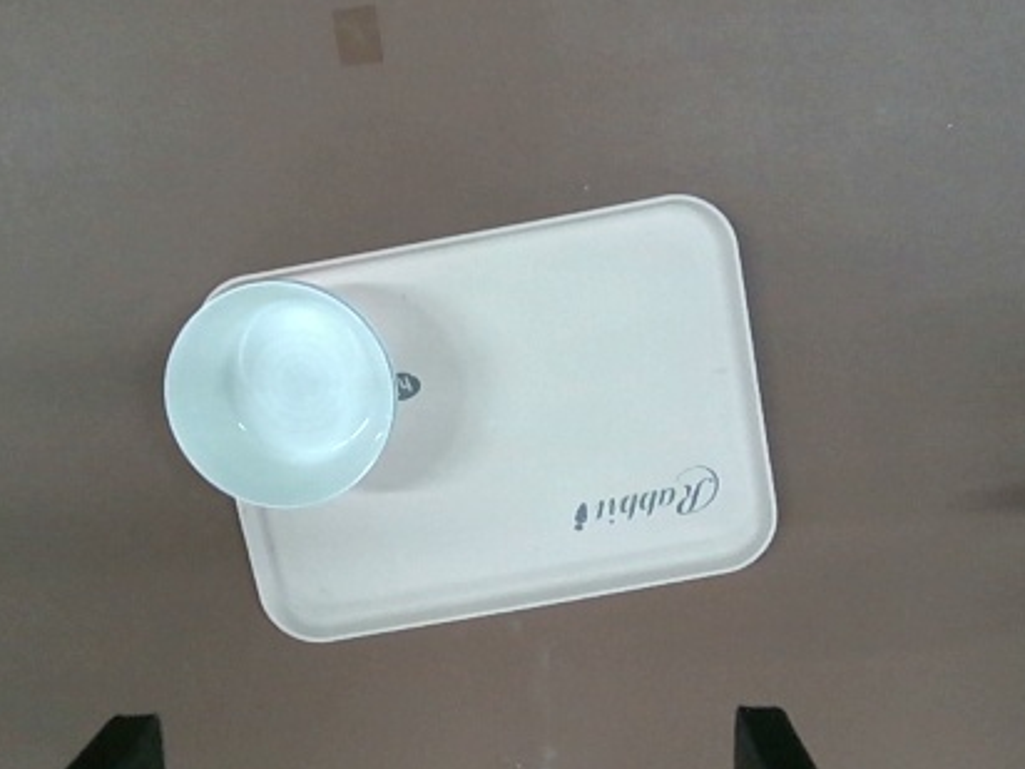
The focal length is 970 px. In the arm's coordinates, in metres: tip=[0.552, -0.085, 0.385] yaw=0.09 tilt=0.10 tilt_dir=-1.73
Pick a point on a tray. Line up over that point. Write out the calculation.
Tray: at (558, 429)
Going straight down, the gripper lands at: (515, 344)
Gap right in the image ≈ 0.025 m
Gap up in the image ≈ -0.049 m
Image right, in the arm's axes = (cos(yaw), sin(yaw)) = (cos(0.09), sin(0.09)) = (0.996, 0.090)
Image up, in the arm's axes = (-sin(yaw), cos(yaw)) = (-0.090, 0.996)
Move = gap right × image right + gap up × image up = 0.025 × (0.996, 0.090) + (-0.049) × (-0.090, 0.996) = (0.029, -0.047) m
New position = tip + move = (0.552, -0.085) + (0.029, -0.047) = (0.581, -0.132) m
Length of the move = √(0.029² + (-0.047)²) = 0.055 m
Lined up to begin with (within 0.02 m)? 0.055 ≥ 0.02, so no
